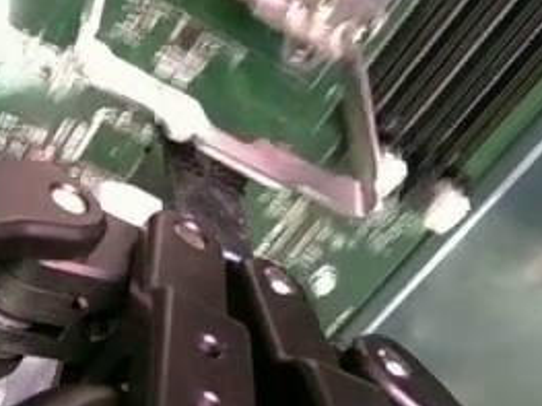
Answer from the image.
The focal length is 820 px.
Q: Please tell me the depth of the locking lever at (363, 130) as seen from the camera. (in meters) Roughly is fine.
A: Close to 0.21 m.
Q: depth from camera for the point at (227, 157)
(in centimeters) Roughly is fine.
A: Roughly 16 cm.
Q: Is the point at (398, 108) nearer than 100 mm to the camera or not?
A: no
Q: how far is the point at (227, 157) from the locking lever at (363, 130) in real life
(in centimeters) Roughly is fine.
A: Approximately 5 cm.
